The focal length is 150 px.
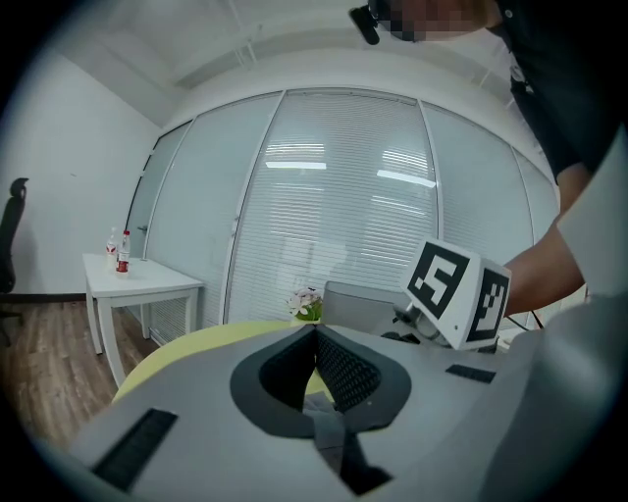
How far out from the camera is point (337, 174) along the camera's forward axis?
0.754 meters

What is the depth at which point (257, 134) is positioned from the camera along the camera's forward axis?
863 millimetres

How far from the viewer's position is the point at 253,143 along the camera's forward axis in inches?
33.69

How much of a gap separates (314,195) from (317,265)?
369mm

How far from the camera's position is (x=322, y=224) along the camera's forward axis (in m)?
0.739

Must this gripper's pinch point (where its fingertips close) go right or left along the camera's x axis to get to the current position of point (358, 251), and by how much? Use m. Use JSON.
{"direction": "right", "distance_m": 0.203}

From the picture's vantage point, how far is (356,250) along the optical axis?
27.63 inches

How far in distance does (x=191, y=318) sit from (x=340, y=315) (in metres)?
0.944

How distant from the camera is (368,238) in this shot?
699mm

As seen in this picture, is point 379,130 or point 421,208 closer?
point 421,208

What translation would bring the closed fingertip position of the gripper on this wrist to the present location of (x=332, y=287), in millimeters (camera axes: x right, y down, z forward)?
(56, 80, 435)

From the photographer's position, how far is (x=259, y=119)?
2.914ft

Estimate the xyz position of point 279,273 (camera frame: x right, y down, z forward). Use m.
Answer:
(-0.185, 0.107, 0.746)

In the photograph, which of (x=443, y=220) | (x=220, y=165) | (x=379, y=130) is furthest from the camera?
(x=220, y=165)

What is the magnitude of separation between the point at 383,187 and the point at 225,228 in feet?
3.045

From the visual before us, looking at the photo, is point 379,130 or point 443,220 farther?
point 379,130

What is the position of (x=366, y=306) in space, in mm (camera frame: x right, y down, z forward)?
(109, 116, 296)

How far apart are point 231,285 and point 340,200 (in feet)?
2.533

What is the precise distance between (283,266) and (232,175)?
2.335ft

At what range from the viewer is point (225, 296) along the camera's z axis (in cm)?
75.3

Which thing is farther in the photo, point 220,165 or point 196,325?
point 220,165

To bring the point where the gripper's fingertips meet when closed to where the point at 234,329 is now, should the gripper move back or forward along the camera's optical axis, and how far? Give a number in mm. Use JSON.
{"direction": "forward", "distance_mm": 340}

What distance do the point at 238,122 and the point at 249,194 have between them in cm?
79.0

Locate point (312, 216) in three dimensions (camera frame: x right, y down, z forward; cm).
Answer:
(-1.3, -18.7, 75.0)

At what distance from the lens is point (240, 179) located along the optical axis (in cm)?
82.9

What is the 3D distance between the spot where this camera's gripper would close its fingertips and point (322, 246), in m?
0.624

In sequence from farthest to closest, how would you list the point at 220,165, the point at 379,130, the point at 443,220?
the point at 220,165 → the point at 379,130 → the point at 443,220
